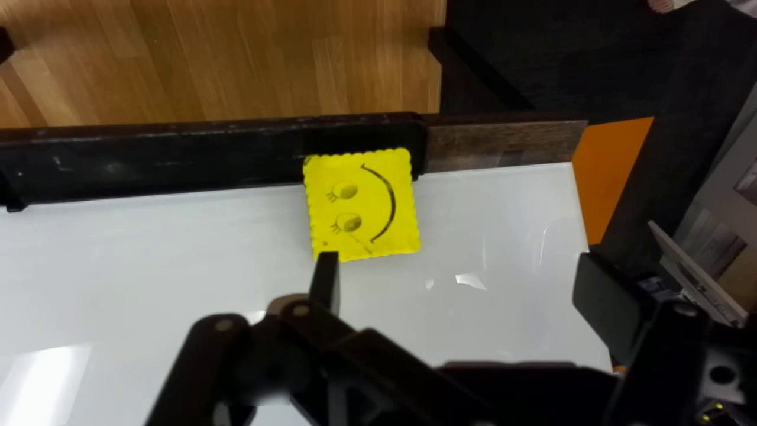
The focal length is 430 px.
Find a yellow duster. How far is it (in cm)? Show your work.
Location: (364, 207)
Edges: (307, 210), (413, 198)
Span in the image = √((413 − 307)² + (210 − 198)²) = 107 px
Real span ≈ 5.0 cm
Depth = focal length × real span / span in the image = 430 × 5.0 / 107 = 20.1 cm
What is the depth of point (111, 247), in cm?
20.9
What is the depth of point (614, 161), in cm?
167.8
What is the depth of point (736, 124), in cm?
164.9
